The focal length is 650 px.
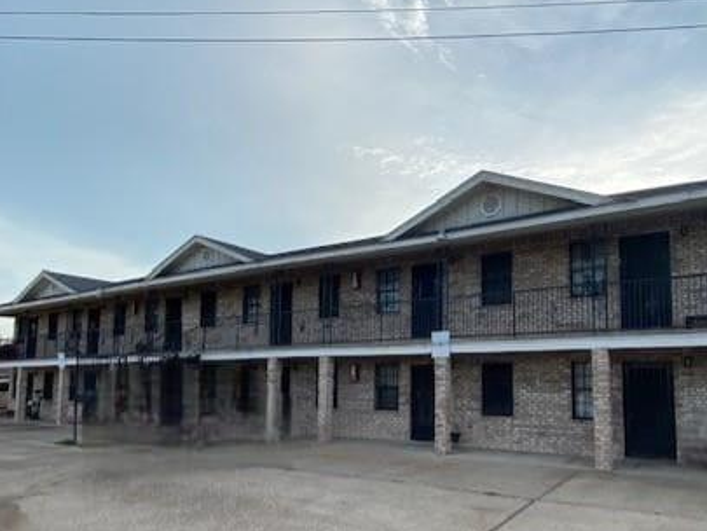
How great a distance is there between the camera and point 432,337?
14.4m

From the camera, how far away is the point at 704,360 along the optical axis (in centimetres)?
1199

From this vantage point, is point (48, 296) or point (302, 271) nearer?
point (302, 271)

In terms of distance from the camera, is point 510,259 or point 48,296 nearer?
point 510,259

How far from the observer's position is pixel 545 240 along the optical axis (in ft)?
46.6

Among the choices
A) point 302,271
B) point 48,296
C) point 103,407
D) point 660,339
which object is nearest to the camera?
point 660,339

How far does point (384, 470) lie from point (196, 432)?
347 inches

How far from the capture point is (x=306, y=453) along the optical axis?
1504 cm

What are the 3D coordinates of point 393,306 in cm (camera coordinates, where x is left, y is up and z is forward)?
(-107, -107, 1714)

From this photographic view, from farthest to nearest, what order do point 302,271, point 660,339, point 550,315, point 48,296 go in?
point 48,296, point 302,271, point 550,315, point 660,339

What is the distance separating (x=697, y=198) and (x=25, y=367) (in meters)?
27.0

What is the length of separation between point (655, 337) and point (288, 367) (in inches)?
461

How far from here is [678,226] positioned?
1242 cm

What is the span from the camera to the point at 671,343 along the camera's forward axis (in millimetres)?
10865

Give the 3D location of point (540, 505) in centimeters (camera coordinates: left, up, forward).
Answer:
(-259, -332, 895)

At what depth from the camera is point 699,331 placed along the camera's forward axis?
1061 centimetres

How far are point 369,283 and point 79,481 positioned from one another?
27.6 ft

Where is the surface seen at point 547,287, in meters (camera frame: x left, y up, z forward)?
(-4.20, -0.47, 13.91)

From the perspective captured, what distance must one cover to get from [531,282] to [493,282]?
1031 millimetres

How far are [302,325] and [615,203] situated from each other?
10172mm

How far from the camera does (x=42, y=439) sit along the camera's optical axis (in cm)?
2003

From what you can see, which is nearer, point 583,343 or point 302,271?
point 583,343

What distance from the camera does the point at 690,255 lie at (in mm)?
12183
